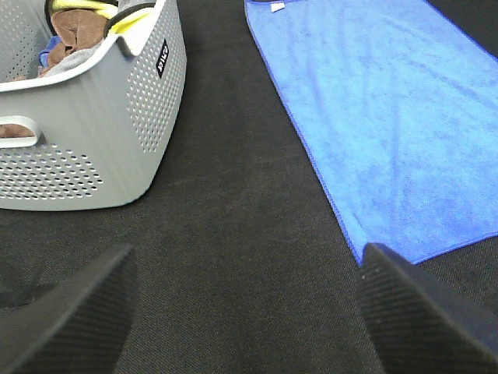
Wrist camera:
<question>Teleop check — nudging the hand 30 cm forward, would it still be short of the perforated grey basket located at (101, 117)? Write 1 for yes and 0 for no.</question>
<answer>0</answer>
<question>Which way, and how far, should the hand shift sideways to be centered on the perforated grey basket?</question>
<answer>That's 12 cm left.</answer>
